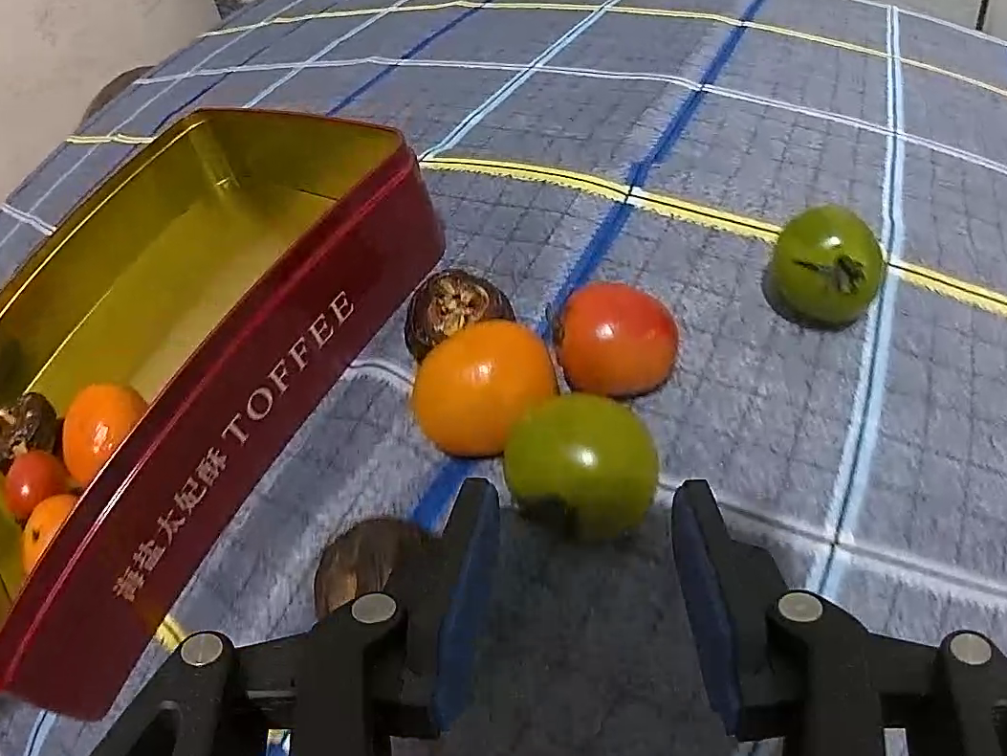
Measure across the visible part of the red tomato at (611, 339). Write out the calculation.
Real span ≈ 3.4 cm
Edge pixels: (555, 339), (678, 339)
Span in pixels = 678 - 555 = 123 px
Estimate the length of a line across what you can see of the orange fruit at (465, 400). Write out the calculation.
Real span ≈ 4.0 cm
Edge pixels: (429, 439), (532, 331)
Span in pixels = √((532 - 429)² + (439 - 331)²) = 149 px
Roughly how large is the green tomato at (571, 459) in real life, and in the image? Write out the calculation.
Real span ≈ 3.6 cm
Edge pixels: (510, 434), (654, 493)
Span in pixels = √((654 - 510)² + (493 - 434)²) = 156 px
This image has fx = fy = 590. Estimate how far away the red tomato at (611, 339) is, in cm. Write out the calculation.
Distance from the camera = focal length · real span / span in pixels = 590 · 3.4 / 123 = 16.3 cm
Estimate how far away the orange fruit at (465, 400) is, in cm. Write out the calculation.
Distance from the camera = focal length · real span / span in pixels = 590 · 4.0 / 149 = 15.8 cm
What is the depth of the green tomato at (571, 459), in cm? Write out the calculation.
Distance from the camera = focal length · real span / span in pixels = 590 · 3.6 / 156 = 13.6 cm
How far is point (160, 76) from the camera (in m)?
0.478
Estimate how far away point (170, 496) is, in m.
0.132
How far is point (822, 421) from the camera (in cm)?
16.1
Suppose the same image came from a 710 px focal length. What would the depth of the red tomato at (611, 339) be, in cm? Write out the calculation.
Distance from the camera = focal length · real span / span in pixels = 710 · 3.4 / 123 = 19.6 cm
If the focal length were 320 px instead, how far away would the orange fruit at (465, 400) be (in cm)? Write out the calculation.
Distance from the camera = focal length · real span / span in pixels = 320 · 4.0 / 149 = 8.6 cm
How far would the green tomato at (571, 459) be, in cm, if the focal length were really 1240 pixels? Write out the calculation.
Distance from the camera = focal length · real span / span in pixels = 1240 · 3.6 / 156 = 28.6 cm
